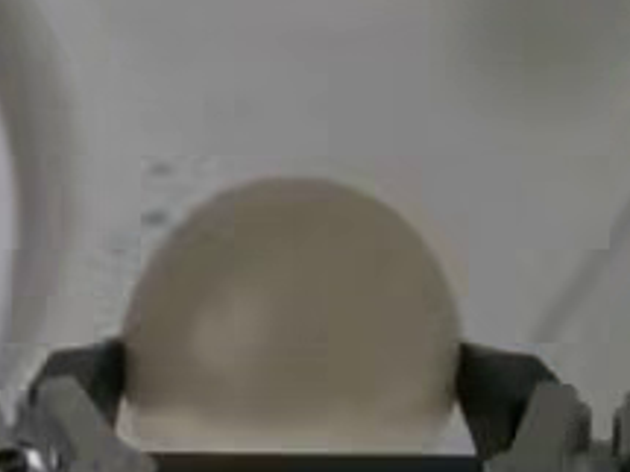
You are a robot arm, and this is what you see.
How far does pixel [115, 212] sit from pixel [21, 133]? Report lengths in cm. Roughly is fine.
Approx. 5 cm.
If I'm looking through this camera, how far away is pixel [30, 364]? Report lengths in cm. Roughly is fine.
Approx. 42 cm.
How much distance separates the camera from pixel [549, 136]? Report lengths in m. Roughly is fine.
Approx. 0.47 m.
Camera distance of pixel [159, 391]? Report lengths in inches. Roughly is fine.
Approx. 9 in.
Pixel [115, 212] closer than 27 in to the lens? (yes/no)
Yes.
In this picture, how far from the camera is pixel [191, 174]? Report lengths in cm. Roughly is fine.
Approx. 42 cm.
